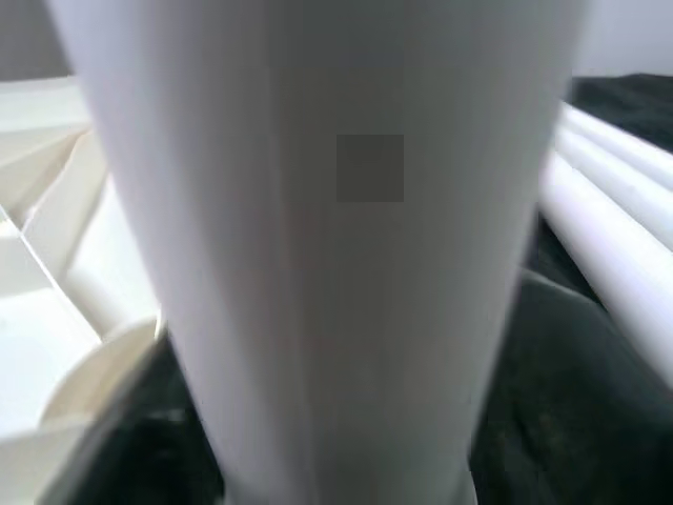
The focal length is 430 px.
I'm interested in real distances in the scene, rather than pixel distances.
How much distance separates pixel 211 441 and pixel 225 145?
0.04 m

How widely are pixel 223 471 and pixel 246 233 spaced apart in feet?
0.13

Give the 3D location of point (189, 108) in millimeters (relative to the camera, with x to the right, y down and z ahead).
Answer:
(-17, -16, 49)

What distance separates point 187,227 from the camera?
2.18 inches

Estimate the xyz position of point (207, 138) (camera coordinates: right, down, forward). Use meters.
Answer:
(-0.015, -0.012, 0.049)

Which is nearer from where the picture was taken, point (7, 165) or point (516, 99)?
point (516, 99)

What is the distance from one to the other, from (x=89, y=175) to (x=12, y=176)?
0.141 ft

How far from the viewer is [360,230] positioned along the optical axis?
0.165ft

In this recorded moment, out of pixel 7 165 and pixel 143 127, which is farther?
pixel 7 165

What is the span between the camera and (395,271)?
0.173 ft

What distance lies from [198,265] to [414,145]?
1.27 inches

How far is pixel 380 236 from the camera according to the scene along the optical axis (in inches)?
1.99

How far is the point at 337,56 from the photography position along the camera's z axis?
0.04 meters

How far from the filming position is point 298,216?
0.165ft

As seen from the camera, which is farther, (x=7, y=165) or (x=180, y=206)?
(x=7, y=165)

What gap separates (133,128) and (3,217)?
0.23 meters

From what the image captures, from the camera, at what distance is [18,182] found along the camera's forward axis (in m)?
0.26

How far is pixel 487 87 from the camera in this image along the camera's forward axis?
0.05 metres

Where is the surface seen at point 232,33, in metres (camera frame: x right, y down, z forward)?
(-0.011, -0.022, 0.045)

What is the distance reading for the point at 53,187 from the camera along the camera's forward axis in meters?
0.26
